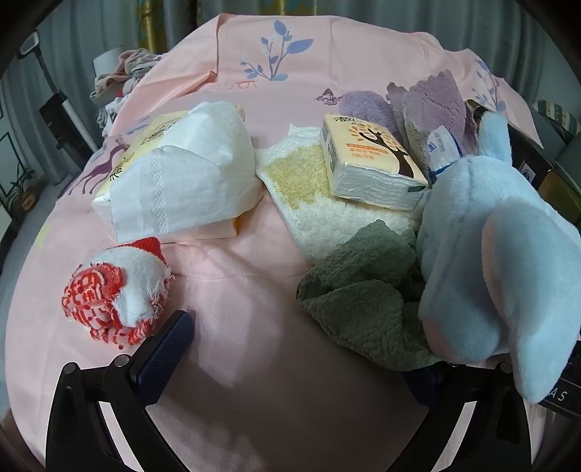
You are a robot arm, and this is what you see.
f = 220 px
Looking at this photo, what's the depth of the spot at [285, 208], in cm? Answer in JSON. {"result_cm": 11.7}
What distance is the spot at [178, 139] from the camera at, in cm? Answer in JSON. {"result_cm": 10.6}
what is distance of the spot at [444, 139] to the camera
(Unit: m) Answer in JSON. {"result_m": 0.107}
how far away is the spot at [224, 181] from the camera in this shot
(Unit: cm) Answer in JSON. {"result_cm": 9.5}
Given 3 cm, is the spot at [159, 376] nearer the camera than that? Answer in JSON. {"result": false}
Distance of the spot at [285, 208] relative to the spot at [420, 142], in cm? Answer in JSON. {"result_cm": 9.9}
